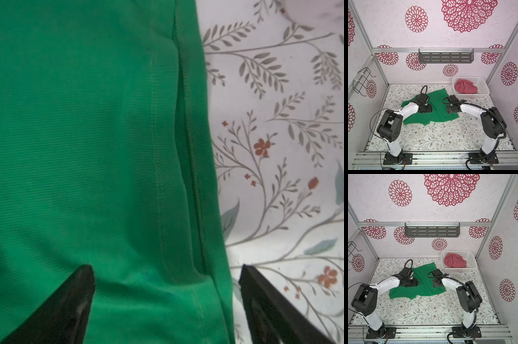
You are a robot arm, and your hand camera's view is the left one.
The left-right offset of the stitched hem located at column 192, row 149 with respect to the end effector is 2 cm right.
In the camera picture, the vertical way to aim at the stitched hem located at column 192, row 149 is up.
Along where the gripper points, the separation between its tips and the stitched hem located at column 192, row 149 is 7 cm.
